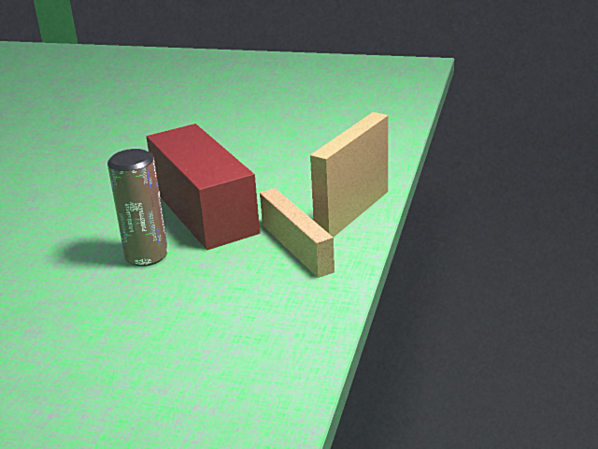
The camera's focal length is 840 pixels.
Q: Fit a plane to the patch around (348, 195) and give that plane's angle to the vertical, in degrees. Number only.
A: 0
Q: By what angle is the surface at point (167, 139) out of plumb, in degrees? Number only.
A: 90
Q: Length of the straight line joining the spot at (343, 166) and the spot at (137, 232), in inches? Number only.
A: 10.1
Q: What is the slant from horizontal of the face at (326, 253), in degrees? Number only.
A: 90
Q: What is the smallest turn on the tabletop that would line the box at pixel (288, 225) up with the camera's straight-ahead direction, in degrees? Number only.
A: 27
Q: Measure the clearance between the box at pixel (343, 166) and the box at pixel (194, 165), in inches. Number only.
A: 2.7
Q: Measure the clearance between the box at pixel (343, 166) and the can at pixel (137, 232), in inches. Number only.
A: 7.1
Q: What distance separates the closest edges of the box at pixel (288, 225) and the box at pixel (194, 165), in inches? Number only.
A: 0.5
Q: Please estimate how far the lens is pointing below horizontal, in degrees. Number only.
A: 30
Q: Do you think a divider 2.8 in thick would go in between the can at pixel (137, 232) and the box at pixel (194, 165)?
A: No.
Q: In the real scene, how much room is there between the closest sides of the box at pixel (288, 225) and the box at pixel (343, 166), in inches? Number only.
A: 0.8
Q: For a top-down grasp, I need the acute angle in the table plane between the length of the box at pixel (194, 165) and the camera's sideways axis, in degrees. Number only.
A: 62
